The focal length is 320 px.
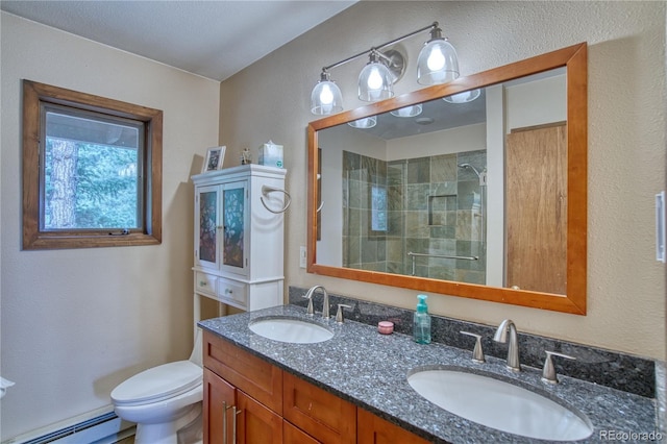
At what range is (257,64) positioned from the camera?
7.08 feet

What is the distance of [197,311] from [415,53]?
2.03m

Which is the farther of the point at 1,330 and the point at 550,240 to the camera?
the point at 1,330

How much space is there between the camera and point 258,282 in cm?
176

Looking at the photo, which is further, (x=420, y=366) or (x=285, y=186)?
(x=285, y=186)

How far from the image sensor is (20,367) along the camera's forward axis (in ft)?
5.58

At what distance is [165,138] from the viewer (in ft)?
7.34

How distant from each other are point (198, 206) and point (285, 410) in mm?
1510

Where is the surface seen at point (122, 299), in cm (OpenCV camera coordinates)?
(-135, 50, 205)

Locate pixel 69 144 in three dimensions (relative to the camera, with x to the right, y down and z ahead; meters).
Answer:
(-1.59, -0.47, 1.93)

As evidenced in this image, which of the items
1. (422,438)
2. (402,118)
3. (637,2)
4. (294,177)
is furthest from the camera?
(294,177)

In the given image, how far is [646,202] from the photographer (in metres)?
0.87

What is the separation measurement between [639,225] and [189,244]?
243cm

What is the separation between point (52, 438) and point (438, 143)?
2.50 metres

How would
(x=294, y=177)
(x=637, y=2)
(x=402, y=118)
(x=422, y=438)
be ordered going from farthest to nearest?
1. (x=294, y=177)
2. (x=402, y=118)
3. (x=637, y=2)
4. (x=422, y=438)

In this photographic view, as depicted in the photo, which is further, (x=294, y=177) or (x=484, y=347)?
(x=294, y=177)

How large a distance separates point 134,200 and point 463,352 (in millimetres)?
2185

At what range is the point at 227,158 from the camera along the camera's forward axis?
242 centimetres

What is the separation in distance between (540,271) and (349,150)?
101cm

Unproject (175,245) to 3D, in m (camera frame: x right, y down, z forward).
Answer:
(-1.13, 0.17, 2.30)

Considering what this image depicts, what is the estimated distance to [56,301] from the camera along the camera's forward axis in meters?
1.81

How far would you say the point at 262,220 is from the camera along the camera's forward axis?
1787 millimetres

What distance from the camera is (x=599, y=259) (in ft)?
3.09
